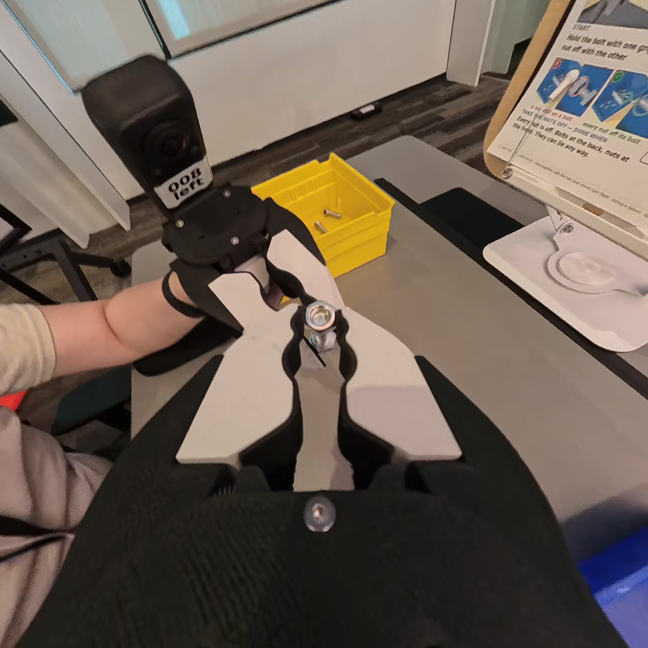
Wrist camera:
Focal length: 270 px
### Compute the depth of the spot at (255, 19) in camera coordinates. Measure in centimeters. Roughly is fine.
201cm

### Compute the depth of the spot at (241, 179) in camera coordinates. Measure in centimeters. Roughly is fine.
233cm

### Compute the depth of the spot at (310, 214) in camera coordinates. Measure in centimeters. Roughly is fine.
57cm

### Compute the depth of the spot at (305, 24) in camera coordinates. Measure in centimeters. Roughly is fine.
210cm

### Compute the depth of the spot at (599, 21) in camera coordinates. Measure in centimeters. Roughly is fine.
25cm

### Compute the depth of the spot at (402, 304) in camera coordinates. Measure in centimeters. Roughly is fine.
42cm

